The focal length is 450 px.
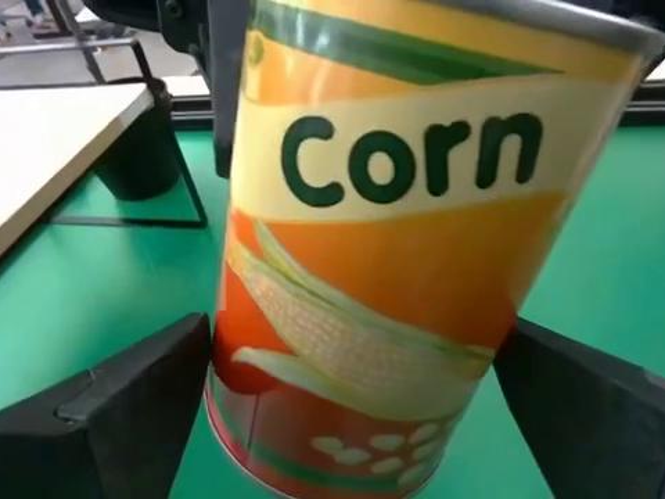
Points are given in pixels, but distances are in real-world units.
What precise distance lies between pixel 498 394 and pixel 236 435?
22.3 centimetres

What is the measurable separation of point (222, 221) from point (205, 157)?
0.424 feet

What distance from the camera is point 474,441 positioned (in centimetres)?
25.8

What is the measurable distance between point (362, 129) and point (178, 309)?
33.0 cm

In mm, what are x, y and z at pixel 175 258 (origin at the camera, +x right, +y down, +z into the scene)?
(-145, 8, 406)

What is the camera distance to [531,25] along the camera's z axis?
2.19 inches

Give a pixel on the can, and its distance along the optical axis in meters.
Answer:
(391, 250), 0.070 meters

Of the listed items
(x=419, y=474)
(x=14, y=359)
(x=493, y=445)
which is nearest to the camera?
(x=419, y=474)

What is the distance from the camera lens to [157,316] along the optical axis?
0.356 m

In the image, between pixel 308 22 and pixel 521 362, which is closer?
pixel 308 22

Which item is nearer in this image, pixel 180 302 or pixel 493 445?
pixel 493 445

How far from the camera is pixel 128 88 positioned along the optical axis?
0.339 meters

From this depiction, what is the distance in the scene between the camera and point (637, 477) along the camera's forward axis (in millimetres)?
67

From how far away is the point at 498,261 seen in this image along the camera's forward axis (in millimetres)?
74

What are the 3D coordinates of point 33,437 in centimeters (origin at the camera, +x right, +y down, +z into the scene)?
(-3.3, 2.1, 4.7)

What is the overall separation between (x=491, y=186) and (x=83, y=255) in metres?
0.444

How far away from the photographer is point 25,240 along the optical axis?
0.450 metres

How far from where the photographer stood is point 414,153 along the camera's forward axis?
0.064 metres
